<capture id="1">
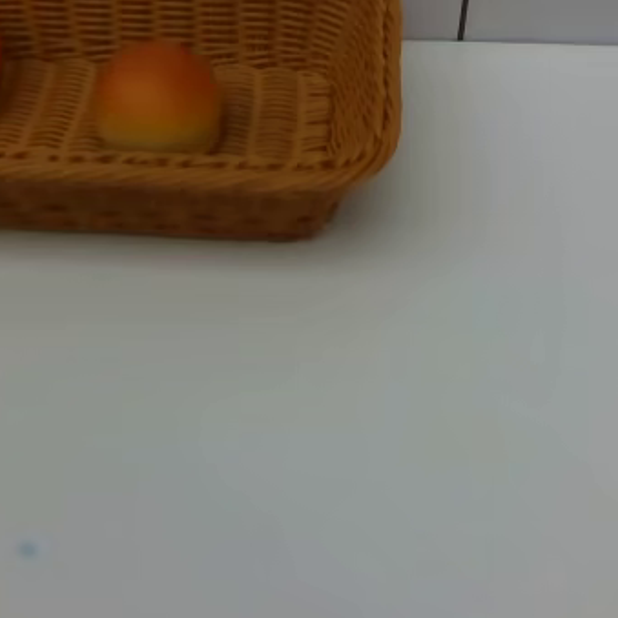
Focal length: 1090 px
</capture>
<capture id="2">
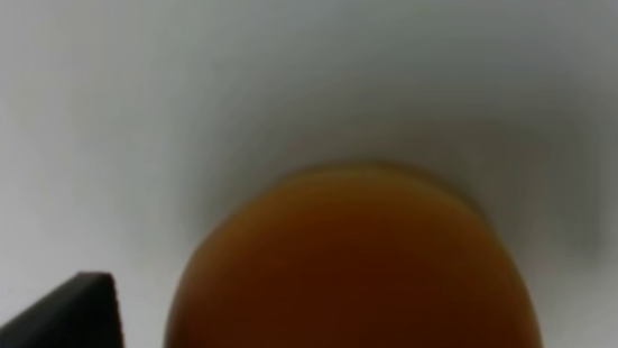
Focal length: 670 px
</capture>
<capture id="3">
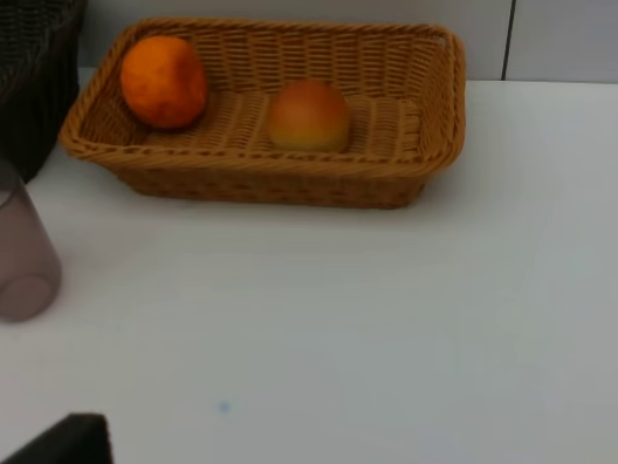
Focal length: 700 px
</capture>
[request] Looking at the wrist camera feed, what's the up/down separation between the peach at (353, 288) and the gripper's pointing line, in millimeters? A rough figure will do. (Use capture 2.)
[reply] Up 8 mm.
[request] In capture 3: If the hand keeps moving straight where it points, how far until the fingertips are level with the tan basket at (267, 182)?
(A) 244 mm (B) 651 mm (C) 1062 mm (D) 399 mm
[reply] (D) 399 mm
